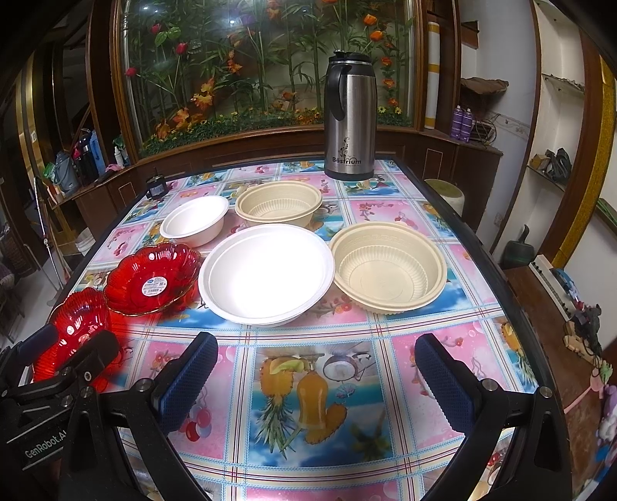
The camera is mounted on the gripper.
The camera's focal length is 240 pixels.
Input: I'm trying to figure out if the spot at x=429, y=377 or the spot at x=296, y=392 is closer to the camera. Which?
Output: the spot at x=429, y=377
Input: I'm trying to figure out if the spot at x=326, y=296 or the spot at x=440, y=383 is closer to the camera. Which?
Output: the spot at x=440, y=383
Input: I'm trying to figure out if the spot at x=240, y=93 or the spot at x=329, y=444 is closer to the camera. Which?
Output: the spot at x=329, y=444
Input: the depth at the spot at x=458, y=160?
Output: roughly 110.8 centimetres
